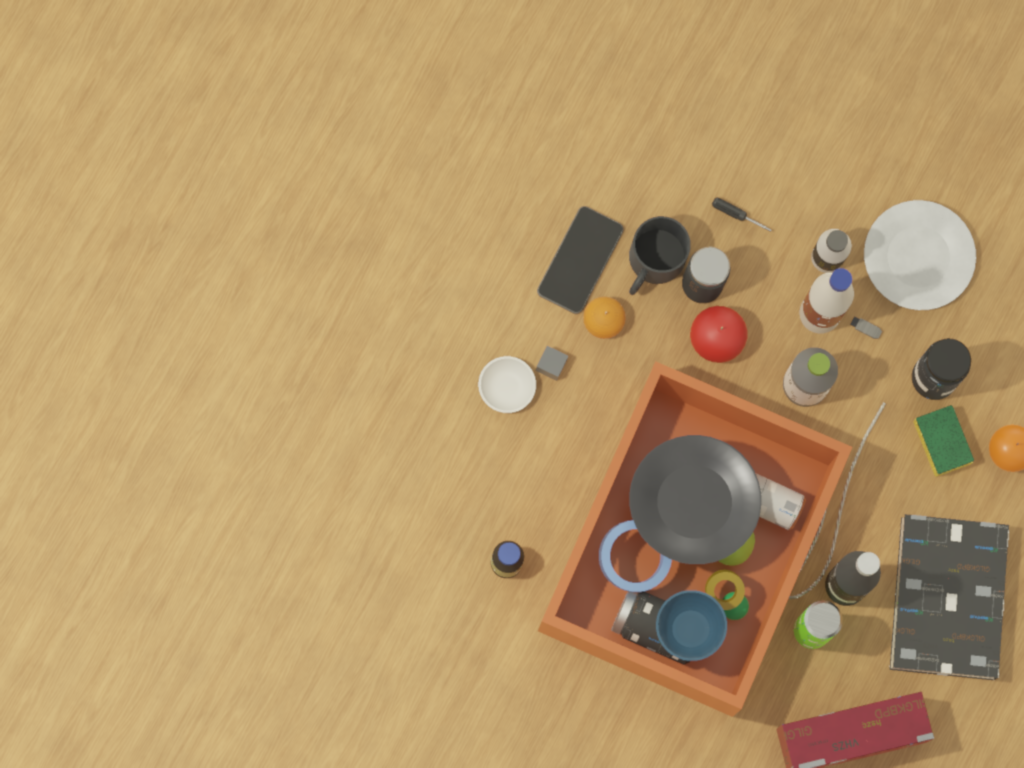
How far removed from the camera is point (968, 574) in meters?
4.996

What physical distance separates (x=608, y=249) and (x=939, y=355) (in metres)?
0.505

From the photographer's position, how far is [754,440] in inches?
198.82

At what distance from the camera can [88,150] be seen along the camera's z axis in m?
5.092

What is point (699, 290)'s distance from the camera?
16.418ft

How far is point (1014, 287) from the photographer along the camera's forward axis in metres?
5.110

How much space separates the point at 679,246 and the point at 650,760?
74.1cm

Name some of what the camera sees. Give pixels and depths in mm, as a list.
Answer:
- book (949, 597): 4989 mm

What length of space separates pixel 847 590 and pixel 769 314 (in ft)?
1.466

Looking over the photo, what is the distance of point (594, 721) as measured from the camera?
4.970 metres

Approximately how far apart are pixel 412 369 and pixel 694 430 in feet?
1.353

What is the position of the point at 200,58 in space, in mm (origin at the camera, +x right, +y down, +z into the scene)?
(-452, -472, 5124)

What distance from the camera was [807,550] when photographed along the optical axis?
16.094ft

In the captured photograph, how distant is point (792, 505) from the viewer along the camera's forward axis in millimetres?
4958

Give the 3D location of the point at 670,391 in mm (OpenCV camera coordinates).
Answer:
(225, 11, 5024)
